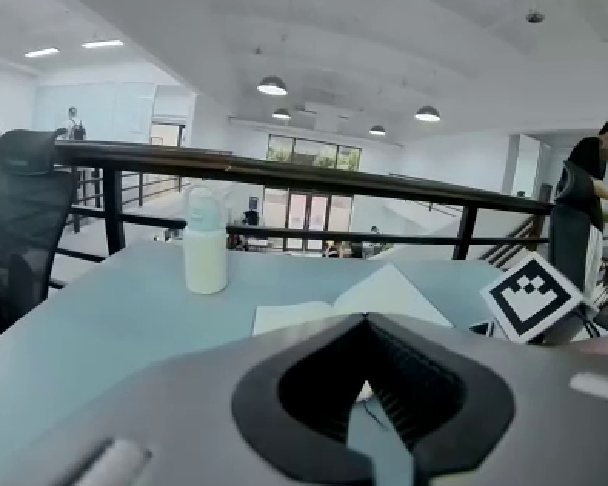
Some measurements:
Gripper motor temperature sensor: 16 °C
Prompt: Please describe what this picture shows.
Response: The picture shows a table with a bottle, an open book and a patterned marker on it, beside a railing that overlooks a bright indoor space with hanging lamps.

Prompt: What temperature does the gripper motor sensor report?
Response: The gripper motor sensor reports a temperature of 16 °C.

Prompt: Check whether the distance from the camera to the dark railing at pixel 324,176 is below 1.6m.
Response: yes

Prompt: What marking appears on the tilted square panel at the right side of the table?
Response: A black-and-white blocky marker pattern

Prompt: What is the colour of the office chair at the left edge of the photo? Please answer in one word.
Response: Black

